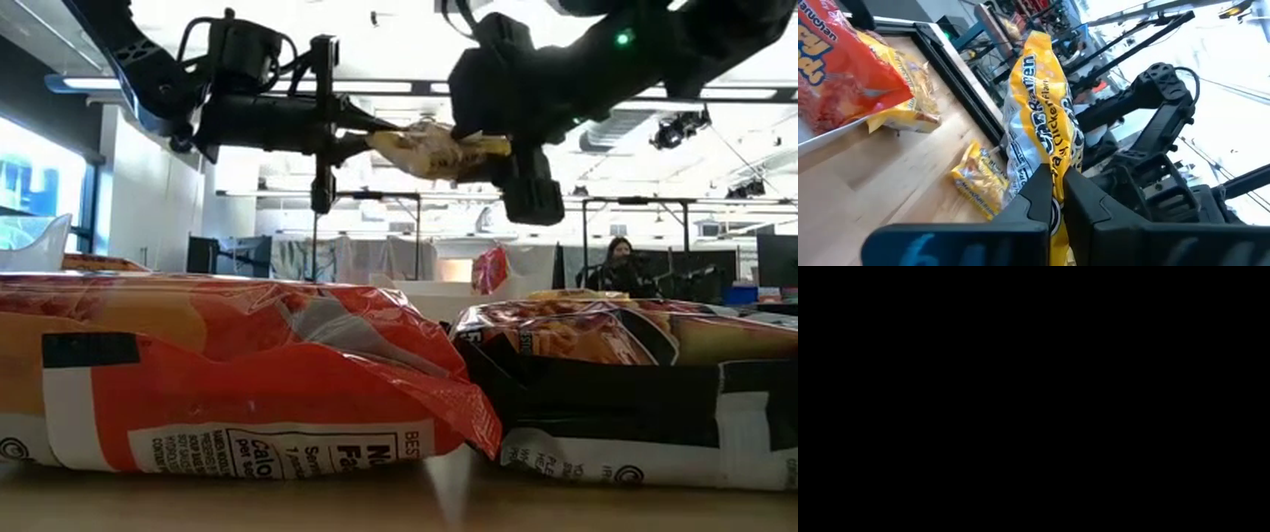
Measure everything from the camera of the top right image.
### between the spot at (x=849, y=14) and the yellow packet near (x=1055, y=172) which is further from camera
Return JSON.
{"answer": "spot at (x=849, y=14)"}

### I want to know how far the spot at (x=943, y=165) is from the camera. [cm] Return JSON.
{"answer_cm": 39.5}

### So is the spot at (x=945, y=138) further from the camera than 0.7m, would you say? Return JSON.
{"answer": false}

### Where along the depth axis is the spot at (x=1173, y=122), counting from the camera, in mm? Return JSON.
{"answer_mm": 385}

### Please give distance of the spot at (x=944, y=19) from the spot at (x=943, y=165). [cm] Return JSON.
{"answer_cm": 180.7}

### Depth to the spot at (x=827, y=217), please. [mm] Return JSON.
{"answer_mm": 218}

